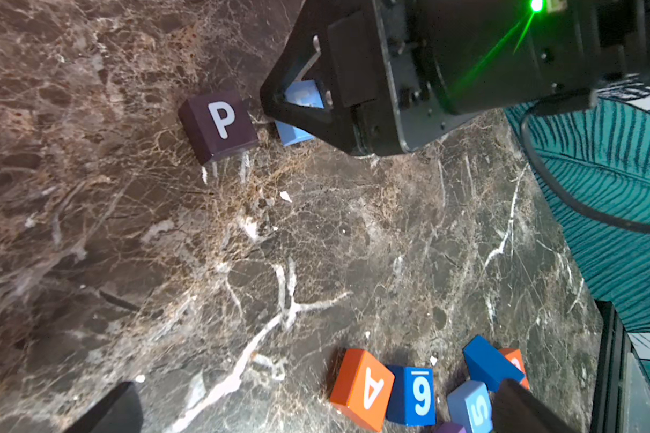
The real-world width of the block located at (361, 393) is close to 3.3 cm.
